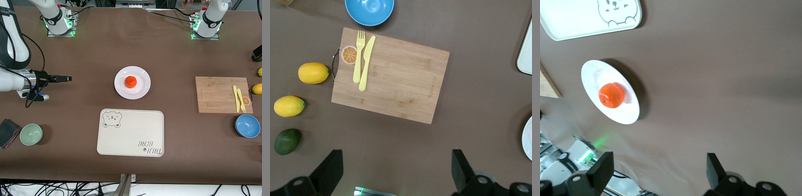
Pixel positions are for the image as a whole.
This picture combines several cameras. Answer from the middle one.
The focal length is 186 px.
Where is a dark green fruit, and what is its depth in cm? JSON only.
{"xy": [287, 141], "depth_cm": 56.2}
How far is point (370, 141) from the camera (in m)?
0.616
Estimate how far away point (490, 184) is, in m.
0.101
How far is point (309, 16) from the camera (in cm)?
55.4
